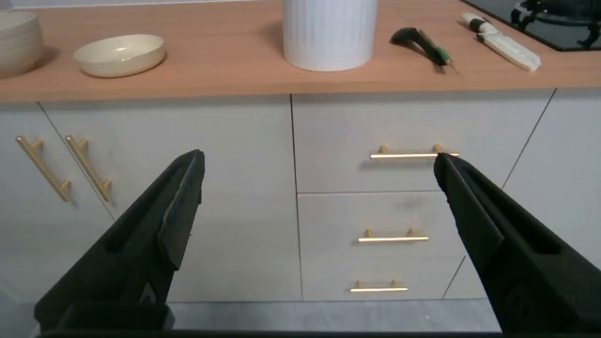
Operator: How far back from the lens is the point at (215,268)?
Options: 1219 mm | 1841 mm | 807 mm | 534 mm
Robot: 807 mm
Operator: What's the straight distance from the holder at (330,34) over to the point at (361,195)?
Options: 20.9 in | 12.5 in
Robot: 12.5 in
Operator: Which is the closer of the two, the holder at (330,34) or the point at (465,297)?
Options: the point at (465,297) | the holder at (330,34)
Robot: the holder at (330,34)
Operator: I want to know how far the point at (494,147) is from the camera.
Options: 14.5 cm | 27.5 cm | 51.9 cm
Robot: 51.9 cm
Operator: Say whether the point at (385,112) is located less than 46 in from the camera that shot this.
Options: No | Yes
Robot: Yes
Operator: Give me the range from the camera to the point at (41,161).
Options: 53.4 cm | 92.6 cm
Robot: 53.4 cm
